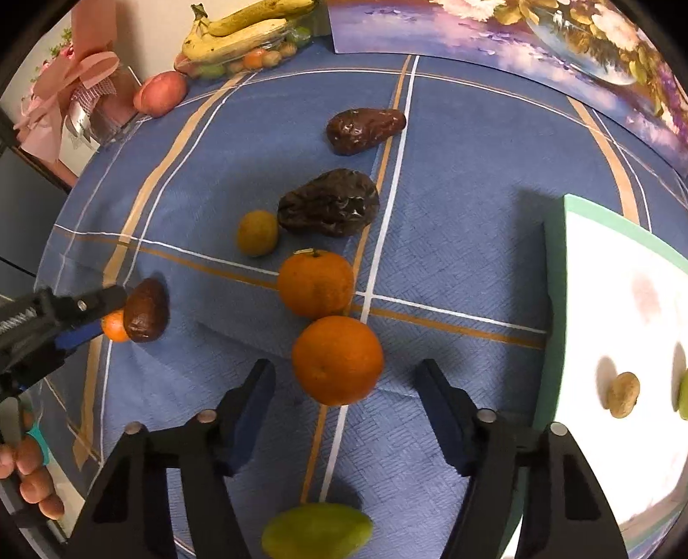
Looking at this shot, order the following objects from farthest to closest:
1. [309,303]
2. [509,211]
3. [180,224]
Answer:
[180,224], [509,211], [309,303]

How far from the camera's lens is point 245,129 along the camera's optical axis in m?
0.20

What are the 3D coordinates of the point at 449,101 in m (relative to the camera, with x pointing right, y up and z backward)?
(0.089, 0.153, -0.177)

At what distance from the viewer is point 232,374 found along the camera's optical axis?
13.3cm

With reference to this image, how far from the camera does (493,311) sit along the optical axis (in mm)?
122

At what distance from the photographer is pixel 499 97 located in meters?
0.17

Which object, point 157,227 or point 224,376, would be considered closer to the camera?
point 224,376

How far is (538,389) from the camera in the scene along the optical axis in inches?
4.08

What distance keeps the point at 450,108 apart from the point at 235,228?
0.19m

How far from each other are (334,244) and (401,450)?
0.12m

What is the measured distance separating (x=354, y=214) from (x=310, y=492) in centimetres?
14.6

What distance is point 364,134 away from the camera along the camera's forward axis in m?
0.15

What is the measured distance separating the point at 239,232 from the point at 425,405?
0.428ft

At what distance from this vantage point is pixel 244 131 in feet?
0.67

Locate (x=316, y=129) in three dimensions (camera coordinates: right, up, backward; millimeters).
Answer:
(-21, 118, -185)

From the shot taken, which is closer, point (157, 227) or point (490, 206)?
point (490, 206)

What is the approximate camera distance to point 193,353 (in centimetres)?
14.1

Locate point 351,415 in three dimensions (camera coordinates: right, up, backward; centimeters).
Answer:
(0.4, -6.6, -11.7)

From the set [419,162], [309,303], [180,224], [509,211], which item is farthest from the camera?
[180,224]

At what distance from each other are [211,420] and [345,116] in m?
0.18

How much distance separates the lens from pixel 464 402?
0.08 m

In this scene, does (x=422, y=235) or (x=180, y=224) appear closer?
(x=422, y=235)

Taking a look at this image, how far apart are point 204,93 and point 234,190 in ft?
0.82
